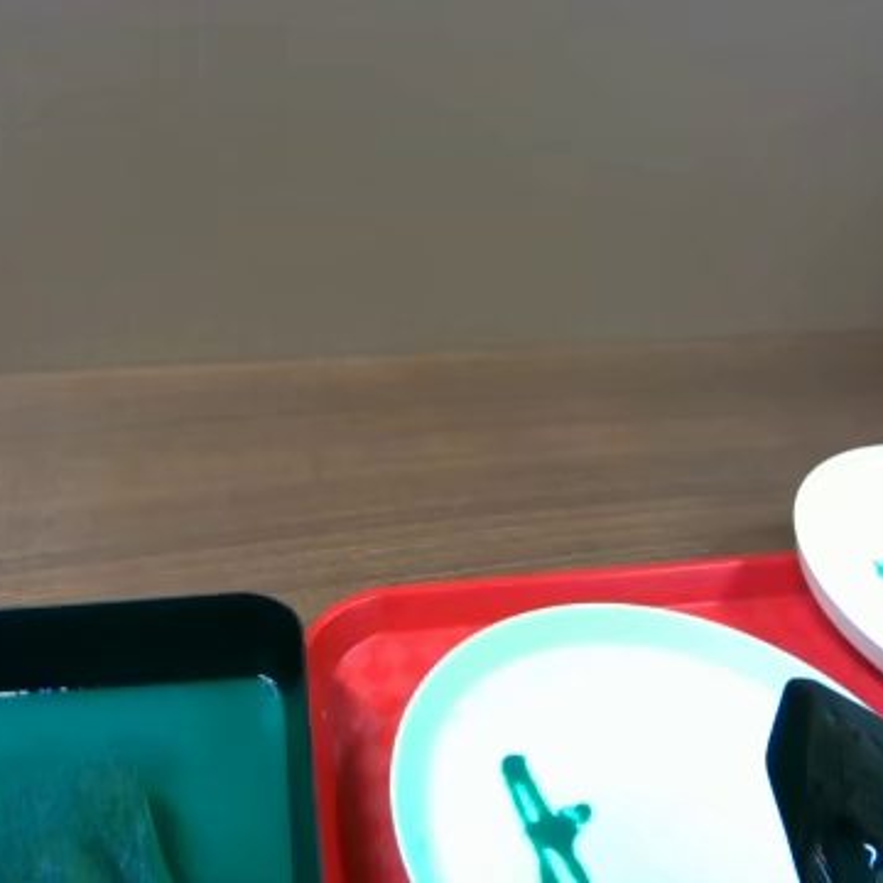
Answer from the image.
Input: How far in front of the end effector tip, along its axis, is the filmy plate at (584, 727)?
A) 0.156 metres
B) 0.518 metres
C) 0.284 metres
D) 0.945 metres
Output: A
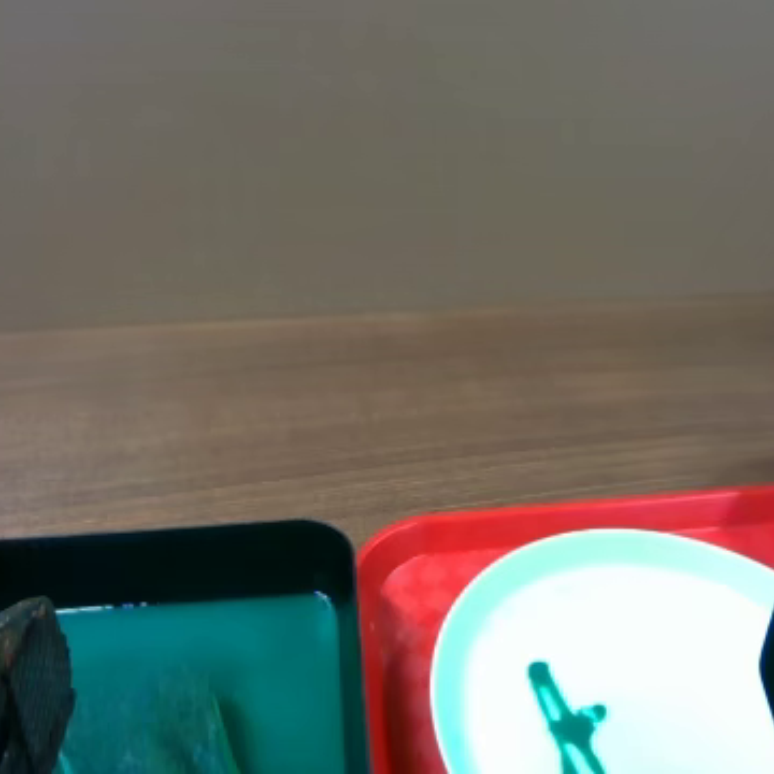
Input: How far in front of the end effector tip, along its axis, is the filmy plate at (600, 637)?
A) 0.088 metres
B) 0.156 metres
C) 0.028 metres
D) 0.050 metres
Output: B
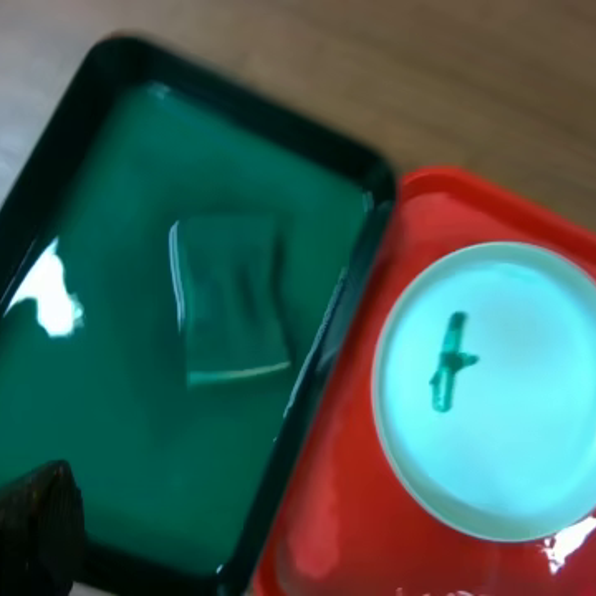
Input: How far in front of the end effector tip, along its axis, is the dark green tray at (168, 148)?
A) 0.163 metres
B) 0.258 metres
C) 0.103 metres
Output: B
